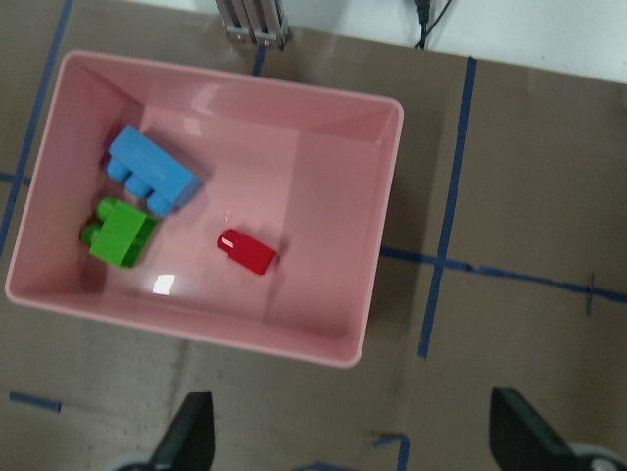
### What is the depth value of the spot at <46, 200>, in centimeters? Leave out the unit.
43.0

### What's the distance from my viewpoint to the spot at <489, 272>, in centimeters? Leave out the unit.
48.3

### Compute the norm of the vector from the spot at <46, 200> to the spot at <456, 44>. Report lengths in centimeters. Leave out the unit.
48.6

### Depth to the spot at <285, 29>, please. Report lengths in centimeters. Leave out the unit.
50.7

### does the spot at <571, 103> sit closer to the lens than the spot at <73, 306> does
No

